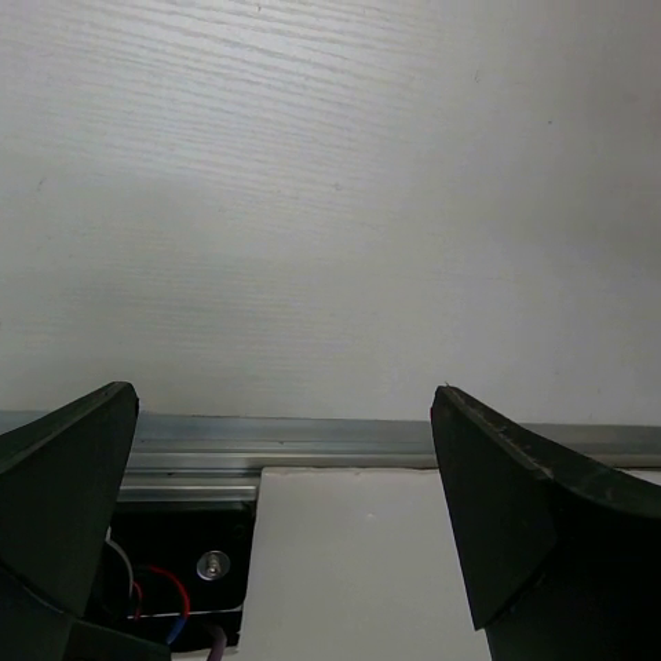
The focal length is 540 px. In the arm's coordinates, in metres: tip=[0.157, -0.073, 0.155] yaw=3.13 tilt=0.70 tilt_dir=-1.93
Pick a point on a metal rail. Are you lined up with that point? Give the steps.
Metal rail: pixel (187, 457)
Spot straight below the gripper: (216, 304)
Error right in the image ≈ -0.020 m
Error up in the image ≈ -0.091 m
Image right, in the arm's axes = (cos(yaw), sin(yaw)) = (cos(3.13), sin(3.13)) = (-1.000, 0.012)
Image up, in the arm's axes = (-sin(yaw), cos(yaw)) = (-0.012, -1.000)
Move = error right * image right + error up * image up = -0.020 * (-1.000, 0.012) + (-0.091) * (-0.012, -1.000) = (0.021, 0.091) m
Goal = tip + move = (0.157, -0.073) + (0.021, 0.091) = (0.178, 0.018) m
Length of the move = sqrt(0.021^2 + 0.091^2) = 0.093 m
Lined up (within 0.02 m)? 0.093 >= 0.02, so no
